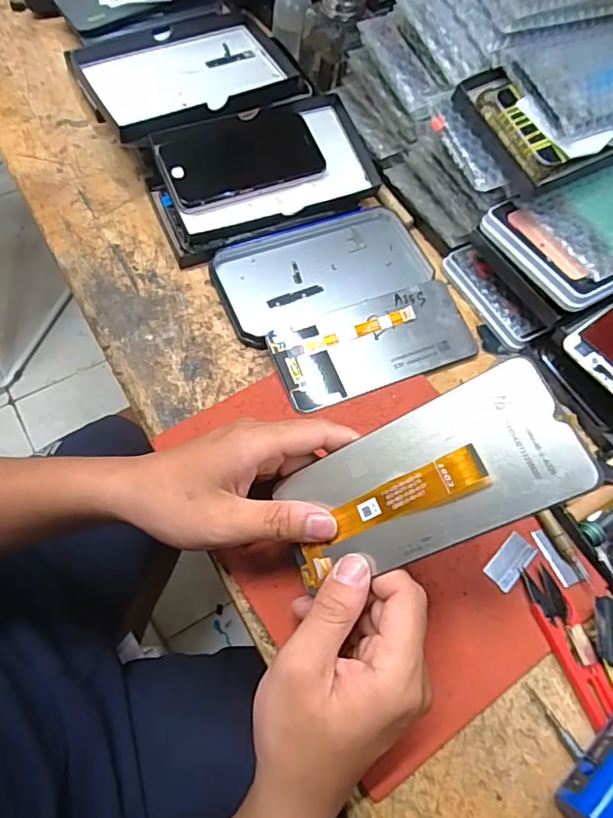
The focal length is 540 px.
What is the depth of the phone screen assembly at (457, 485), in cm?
27.9
